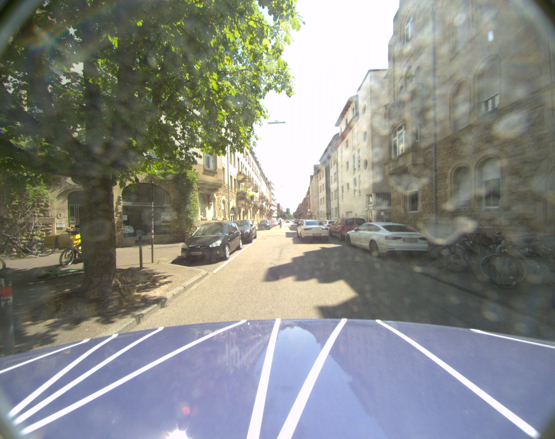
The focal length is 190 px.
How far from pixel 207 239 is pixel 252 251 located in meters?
2.95

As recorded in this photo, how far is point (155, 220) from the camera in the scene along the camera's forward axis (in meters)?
15.0

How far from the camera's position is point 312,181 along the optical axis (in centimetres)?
5550

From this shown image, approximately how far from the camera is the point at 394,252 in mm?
6951

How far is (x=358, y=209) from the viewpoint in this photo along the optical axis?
862 inches

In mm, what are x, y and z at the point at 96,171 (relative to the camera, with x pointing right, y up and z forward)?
(-3413, 935, 3643)

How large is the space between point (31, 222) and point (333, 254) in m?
13.5

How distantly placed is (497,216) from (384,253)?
4.79 metres

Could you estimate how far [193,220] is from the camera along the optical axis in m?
13.8

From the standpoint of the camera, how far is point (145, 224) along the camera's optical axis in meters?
15.3

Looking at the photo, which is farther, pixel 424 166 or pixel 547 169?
pixel 424 166

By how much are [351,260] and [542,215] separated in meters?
6.02

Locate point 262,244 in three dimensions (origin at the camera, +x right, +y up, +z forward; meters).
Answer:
(-1.11, -1.52, 13.20)

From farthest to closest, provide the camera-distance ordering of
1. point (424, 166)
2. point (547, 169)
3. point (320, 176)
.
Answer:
point (320, 176) → point (424, 166) → point (547, 169)

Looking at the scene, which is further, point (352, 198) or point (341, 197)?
point (341, 197)

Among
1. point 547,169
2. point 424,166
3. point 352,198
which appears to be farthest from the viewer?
point 352,198

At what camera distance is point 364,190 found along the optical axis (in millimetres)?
19909

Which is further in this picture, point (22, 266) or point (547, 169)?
point (22, 266)

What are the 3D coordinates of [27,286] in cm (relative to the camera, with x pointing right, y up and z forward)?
(-652, -166, 506)

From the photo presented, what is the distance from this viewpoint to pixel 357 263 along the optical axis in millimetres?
7435

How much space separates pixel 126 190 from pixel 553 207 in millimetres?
12465

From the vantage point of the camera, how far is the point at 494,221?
25.0ft

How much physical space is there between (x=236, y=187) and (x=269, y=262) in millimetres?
21740
